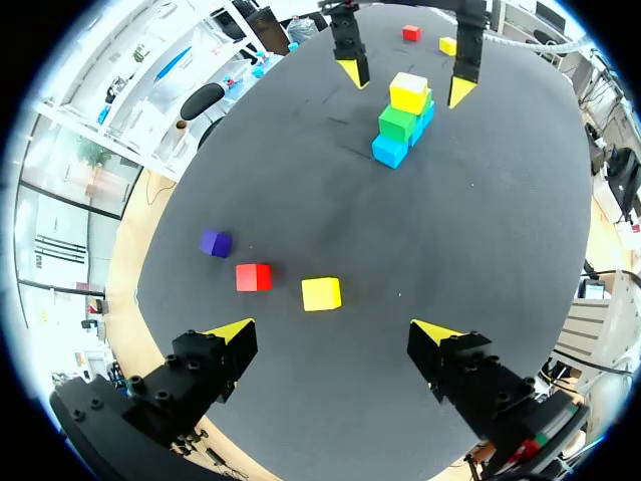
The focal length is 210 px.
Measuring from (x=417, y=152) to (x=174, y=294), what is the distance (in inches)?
17.20

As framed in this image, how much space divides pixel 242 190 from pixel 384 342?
0.27 metres

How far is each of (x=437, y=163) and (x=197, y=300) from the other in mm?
385

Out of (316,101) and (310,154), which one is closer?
(310,154)

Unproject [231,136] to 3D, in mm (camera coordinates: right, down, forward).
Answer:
(-165, -191, 329)

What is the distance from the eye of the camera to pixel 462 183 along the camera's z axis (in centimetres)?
19.4

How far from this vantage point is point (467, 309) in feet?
0.56

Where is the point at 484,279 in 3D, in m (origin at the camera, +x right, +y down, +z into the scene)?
(0.170, 0.040, 0.169)

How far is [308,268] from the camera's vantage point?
0.23 metres

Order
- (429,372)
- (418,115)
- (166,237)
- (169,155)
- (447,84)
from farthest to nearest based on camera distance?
(169,155)
(166,237)
(447,84)
(418,115)
(429,372)

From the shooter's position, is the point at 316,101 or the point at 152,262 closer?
the point at 316,101

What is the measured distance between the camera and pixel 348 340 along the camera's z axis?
0.20m

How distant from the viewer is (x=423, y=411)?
156 mm

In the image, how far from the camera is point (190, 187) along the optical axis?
0.34 meters

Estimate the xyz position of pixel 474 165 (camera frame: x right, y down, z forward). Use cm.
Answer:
(18.4, -9.2, 19.2)

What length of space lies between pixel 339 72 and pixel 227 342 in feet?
1.34

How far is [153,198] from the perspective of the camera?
168.5 centimetres

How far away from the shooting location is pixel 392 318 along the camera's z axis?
0.637 ft

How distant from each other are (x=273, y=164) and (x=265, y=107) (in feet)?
0.46

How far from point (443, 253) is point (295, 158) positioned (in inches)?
8.60

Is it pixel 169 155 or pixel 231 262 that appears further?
pixel 169 155

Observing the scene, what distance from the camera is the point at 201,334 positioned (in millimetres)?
73

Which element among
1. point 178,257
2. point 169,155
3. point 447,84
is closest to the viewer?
point 447,84
